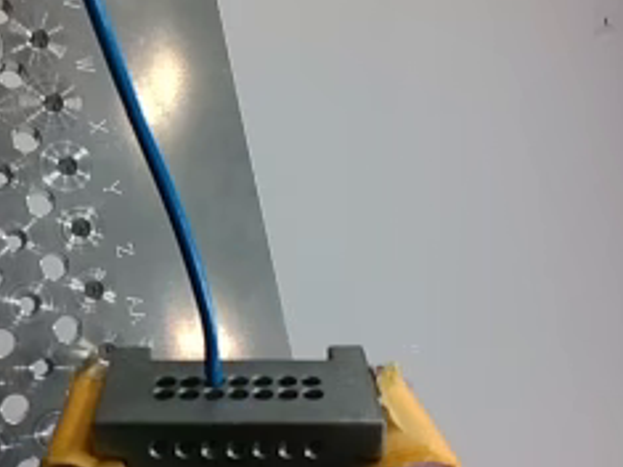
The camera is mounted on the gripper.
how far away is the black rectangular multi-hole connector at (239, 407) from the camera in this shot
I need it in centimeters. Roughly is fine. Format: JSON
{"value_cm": 11}
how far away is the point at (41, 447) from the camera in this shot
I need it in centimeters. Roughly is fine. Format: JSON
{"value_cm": 23}
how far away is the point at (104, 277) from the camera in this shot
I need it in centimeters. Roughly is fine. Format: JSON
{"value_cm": 25}
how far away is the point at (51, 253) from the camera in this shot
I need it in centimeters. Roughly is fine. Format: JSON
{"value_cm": 24}
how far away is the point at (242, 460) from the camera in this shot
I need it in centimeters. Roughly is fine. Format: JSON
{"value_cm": 11}
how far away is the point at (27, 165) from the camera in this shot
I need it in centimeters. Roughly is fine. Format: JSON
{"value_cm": 24}
